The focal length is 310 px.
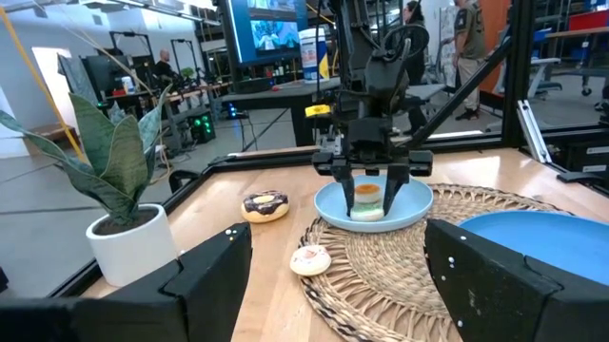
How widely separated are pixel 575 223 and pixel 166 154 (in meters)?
3.918

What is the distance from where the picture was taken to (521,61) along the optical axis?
61.7 cm

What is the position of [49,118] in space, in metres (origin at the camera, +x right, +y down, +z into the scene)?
(-3.368, -0.731, 3.988)

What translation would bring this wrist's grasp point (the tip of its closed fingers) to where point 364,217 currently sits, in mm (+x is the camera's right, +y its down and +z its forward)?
(73, 43, 334)

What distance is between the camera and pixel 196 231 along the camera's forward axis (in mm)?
509

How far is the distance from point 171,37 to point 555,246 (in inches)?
210.84

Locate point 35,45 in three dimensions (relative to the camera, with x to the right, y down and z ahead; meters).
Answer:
(-3.336, -1.587, 3.749)

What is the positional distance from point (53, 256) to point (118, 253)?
238.1 centimetres

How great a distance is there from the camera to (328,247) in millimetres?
412

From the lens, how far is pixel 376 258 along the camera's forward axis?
37.7 centimetres

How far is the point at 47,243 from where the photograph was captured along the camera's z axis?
234.1 centimetres

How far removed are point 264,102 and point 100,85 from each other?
3.415 metres

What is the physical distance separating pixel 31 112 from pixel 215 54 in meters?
2.477

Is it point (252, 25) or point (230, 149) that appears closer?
point (252, 25)

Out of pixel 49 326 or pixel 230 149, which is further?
pixel 230 149

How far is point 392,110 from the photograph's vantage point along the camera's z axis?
461 millimetres

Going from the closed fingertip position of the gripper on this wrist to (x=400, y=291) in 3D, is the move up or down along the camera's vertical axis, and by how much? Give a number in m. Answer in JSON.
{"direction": "down", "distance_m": 0.104}

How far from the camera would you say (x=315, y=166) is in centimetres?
49.5

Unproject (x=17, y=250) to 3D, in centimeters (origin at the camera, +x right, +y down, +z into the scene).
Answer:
(-218.1, 57.6, 229.8)

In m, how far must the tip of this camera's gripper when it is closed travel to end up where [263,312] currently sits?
0.255

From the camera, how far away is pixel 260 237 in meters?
0.468

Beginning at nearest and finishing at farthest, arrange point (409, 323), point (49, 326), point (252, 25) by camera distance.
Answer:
1. point (49, 326)
2. point (409, 323)
3. point (252, 25)

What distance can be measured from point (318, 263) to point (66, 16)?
5.137 m

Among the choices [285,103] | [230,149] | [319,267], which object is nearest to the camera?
[319,267]

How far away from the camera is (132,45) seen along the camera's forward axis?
4340 mm

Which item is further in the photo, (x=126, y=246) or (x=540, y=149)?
(x=540, y=149)

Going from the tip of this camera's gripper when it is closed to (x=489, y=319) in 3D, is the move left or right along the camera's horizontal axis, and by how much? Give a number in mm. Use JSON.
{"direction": "right", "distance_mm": 34}
